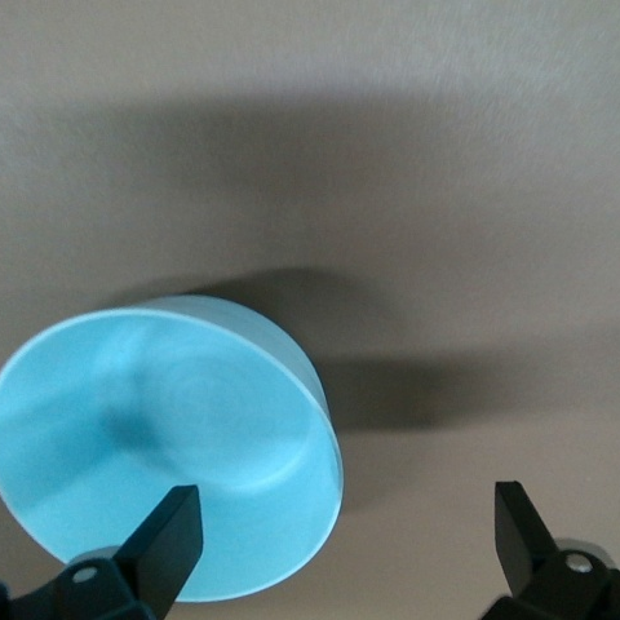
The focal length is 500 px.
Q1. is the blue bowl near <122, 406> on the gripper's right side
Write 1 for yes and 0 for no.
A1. 0

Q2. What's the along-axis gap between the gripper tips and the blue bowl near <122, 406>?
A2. About 1.9 in.

